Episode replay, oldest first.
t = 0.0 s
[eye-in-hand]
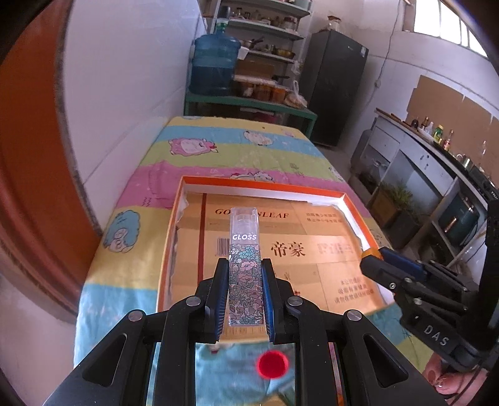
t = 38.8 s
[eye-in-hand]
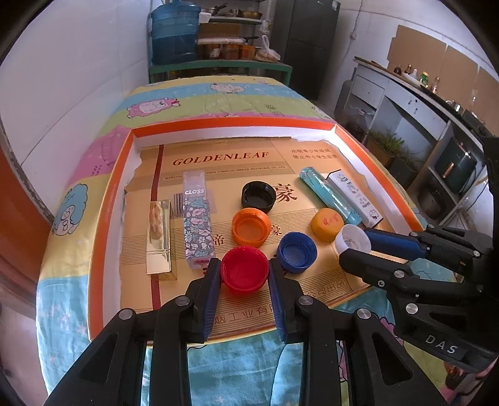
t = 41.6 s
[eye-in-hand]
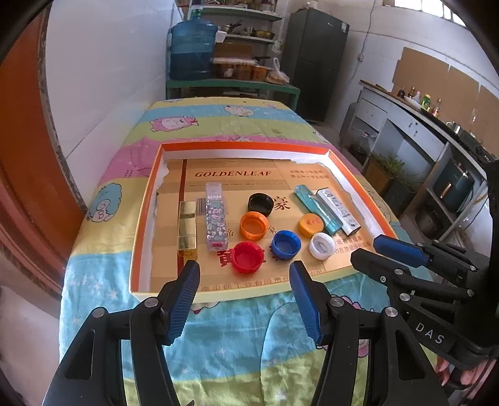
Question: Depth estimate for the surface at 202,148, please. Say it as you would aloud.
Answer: twenty-nine centimetres

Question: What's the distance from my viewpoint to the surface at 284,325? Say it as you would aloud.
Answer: fifteen centimetres

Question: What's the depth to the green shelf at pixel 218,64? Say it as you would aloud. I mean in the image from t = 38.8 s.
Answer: seventy-nine centimetres

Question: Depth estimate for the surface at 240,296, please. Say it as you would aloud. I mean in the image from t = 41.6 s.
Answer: fifteen centimetres

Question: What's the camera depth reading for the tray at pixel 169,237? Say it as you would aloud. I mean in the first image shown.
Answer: twenty-one centimetres

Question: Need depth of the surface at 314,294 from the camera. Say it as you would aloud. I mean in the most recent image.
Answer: eight centimetres

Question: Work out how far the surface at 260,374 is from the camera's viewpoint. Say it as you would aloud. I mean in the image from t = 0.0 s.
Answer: thirteen centimetres

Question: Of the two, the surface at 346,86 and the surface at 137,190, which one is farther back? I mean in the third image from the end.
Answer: the surface at 346,86

